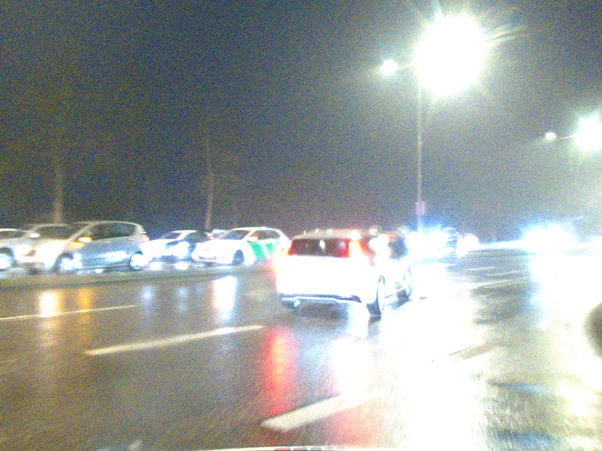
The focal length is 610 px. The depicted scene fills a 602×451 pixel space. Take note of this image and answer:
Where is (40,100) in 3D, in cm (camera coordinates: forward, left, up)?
(2976, 1285, 588)

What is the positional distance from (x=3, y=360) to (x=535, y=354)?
6.28 metres

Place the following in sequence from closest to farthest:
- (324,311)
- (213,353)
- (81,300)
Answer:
1. (213,353)
2. (324,311)
3. (81,300)

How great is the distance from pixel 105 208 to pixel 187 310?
3849cm

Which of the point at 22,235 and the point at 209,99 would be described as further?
the point at 209,99

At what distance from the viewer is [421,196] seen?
29.5 metres

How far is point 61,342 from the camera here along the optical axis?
776 centimetres

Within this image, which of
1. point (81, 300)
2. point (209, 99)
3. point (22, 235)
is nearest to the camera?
point (81, 300)

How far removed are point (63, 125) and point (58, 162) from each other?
6.73ft

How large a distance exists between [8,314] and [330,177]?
50.1 m

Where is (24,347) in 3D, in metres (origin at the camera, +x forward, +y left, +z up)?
(7.46, 3.41, -1.43)

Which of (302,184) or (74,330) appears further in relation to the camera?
(302,184)

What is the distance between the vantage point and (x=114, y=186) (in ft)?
150

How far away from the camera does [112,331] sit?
28.2ft

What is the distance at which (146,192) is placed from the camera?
155 feet

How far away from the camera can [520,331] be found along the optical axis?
30.3ft

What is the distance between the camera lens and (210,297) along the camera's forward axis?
12.8 m

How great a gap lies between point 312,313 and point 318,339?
99.2 inches

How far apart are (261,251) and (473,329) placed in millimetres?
14443

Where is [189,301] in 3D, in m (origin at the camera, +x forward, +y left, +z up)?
(11.93, 2.19, -1.43)

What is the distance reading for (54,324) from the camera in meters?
9.29

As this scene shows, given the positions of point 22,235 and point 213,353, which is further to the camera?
point 22,235

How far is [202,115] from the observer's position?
39.9 meters
